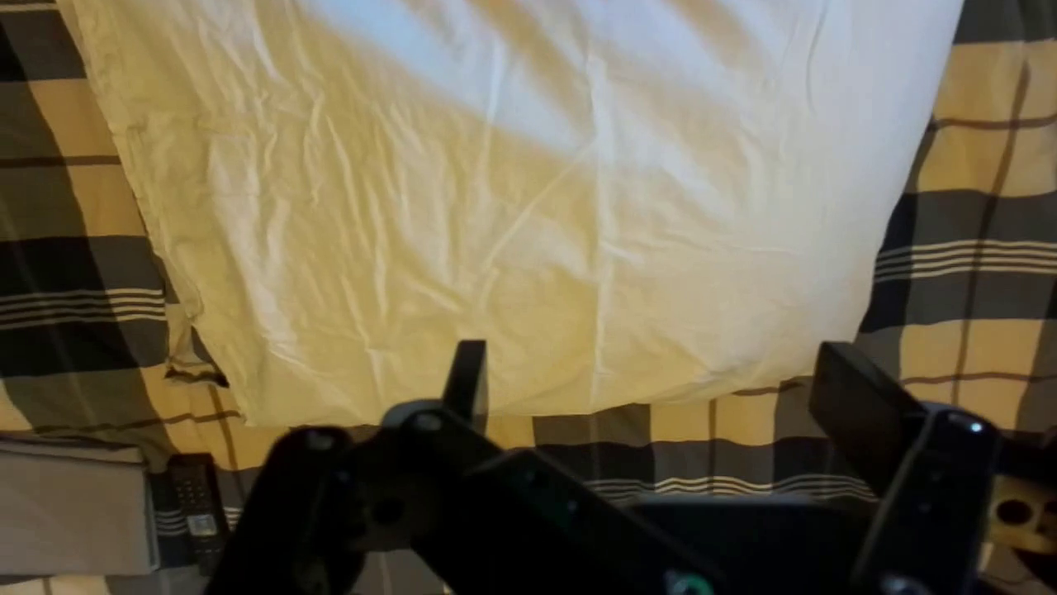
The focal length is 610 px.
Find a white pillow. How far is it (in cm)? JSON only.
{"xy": [537, 207], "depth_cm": 40.0}
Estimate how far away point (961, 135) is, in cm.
57.0
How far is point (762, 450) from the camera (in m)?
0.778
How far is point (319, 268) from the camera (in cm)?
42.7
